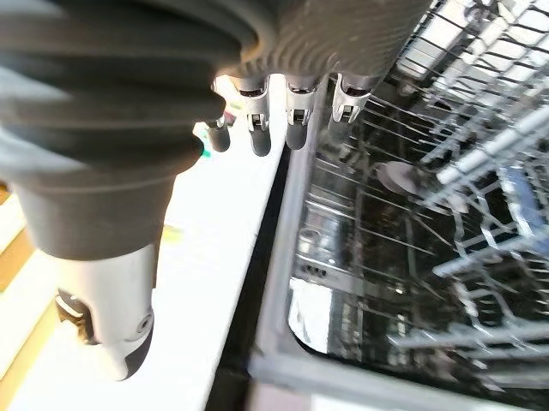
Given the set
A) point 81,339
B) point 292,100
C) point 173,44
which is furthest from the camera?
point 292,100

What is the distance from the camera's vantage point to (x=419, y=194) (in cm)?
40.9

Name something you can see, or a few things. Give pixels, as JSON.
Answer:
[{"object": "wire rack", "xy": [428, 213]}]

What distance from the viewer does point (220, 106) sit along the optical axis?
0.065m

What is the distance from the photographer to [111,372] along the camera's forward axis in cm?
8.1

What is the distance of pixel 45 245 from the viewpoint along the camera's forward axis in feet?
0.196

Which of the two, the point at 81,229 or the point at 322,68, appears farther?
the point at 322,68

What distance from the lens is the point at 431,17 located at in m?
0.482

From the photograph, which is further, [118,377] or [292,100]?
[292,100]

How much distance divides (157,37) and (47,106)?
2.1cm

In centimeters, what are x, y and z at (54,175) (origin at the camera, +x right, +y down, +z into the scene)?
(-3.7, -0.8, 4.9)

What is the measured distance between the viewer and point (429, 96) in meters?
0.563

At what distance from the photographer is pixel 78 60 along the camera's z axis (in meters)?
0.042

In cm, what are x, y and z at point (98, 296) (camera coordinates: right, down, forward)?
(-4.1, 2.0, 6.8)

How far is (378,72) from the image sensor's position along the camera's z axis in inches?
3.52

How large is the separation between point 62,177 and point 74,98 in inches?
0.56

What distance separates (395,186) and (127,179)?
0.429 metres
